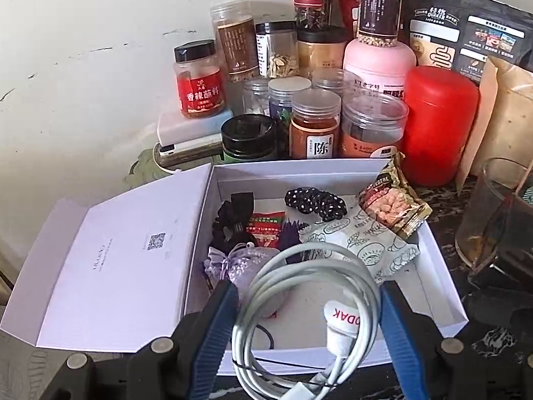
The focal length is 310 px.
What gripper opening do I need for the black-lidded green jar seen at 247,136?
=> 6.8 centimetres.
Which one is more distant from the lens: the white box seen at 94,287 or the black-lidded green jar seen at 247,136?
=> The black-lidded green jar.
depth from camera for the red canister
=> 33.7 centimetres.
